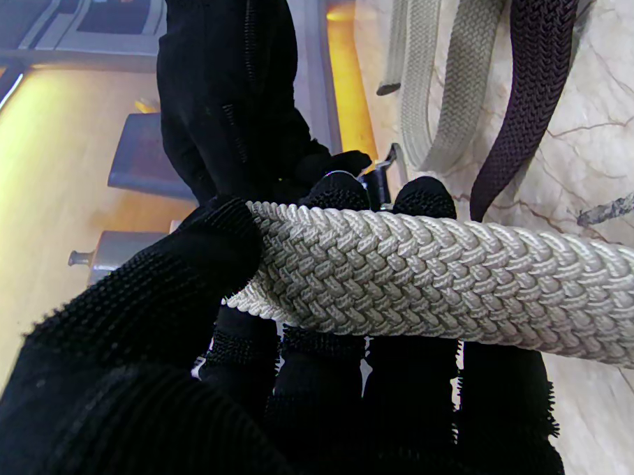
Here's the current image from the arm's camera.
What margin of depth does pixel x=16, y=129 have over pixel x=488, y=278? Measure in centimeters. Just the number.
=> 50.2
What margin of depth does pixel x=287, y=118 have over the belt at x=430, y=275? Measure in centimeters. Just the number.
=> 13.3
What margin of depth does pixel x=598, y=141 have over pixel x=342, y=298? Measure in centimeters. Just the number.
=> 9.8
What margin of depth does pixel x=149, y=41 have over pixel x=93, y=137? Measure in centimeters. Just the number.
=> 16.4
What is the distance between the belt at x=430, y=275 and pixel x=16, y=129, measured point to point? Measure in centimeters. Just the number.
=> 73.5
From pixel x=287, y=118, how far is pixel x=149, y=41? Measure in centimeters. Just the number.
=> 70.8
